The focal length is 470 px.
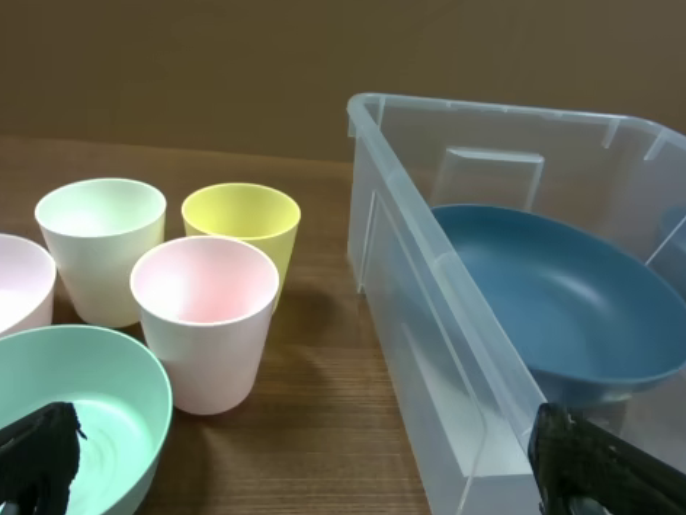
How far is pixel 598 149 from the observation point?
435 millimetres

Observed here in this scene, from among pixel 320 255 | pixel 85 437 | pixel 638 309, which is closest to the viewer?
pixel 85 437

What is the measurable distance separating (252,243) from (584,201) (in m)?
0.338

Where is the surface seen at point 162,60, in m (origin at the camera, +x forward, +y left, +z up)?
(0.518, 0.205, 0.222)

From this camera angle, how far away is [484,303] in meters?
0.176

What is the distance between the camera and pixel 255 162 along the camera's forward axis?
0.569 meters

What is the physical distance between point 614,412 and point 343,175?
1.211ft

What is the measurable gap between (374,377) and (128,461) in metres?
0.155

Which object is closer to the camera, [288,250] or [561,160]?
[288,250]

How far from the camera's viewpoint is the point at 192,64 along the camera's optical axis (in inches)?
20.61

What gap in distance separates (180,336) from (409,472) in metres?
0.144

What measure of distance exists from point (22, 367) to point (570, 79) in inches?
24.51

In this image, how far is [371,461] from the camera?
260 millimetres

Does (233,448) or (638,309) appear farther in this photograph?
(638,309)

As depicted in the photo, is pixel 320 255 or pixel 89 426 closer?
pixel 89 426

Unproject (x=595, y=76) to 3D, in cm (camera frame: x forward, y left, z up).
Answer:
(58.5, -30.0, 21.6)

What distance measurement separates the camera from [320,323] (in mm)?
349

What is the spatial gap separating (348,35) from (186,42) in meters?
0.179

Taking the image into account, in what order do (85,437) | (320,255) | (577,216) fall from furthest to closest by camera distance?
(577,216) → (320,255) → (85,437)

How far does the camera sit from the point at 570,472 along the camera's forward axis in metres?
0.084

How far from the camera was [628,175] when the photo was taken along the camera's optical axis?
0.436 meters

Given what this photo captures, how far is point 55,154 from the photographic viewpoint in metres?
0.514

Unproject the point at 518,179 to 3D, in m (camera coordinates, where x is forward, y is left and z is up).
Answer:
(0.426, -0.153, 0.068)
